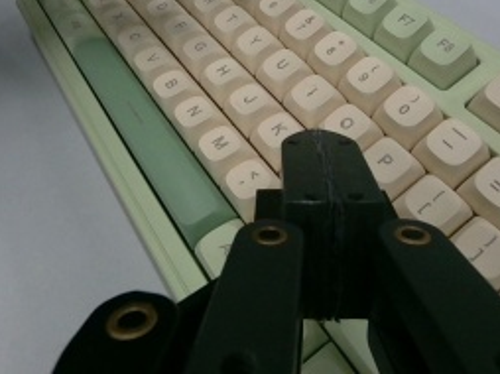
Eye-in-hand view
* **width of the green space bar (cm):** 1.6
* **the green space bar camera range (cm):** 13.8
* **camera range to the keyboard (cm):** 17.7
